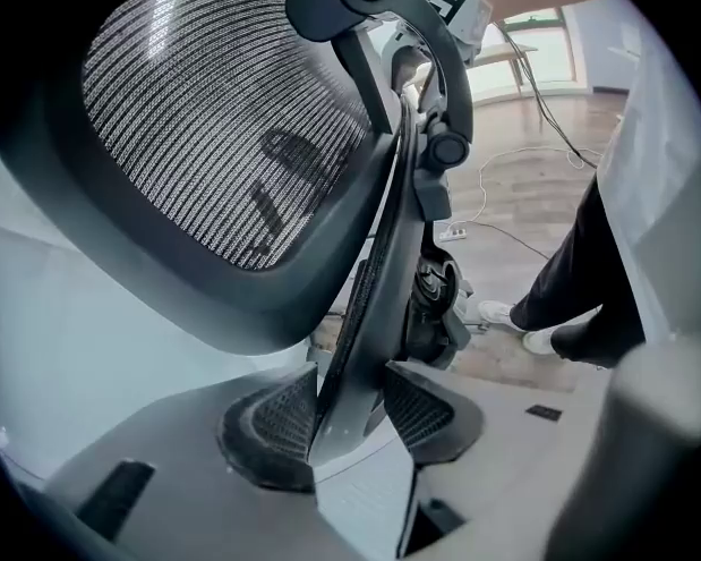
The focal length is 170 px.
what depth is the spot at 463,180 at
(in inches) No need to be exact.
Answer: Its depth is about 54 inches.
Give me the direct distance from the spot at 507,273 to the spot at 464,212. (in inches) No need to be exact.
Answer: Best guess: 26 inches.
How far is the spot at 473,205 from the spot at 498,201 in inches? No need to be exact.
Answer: I'd say 9 inches.
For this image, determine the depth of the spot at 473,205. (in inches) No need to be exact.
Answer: It's 49 inches away.
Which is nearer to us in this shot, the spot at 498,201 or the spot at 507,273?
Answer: Going with the spot at 507,273.
